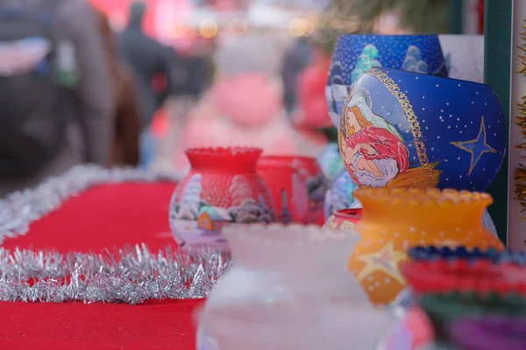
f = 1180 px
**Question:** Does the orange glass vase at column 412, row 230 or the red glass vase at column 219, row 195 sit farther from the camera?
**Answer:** When the orange glass vase at column 412, row 230 and the red glass vase at column 219, row 195 are compared by camera distance, the farther is the red glass vase.

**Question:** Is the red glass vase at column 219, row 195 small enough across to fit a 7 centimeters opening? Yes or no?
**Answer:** No

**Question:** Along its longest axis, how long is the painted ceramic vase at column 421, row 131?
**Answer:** Based on the photo, the length of the painted ceramic vase at column 421, row 131 is estimated at 12.0 centimeters.

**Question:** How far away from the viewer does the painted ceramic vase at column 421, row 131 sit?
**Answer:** The photo places the painted ceramic vase at column 421, row 131 at a depth of 84.9 centimeters.

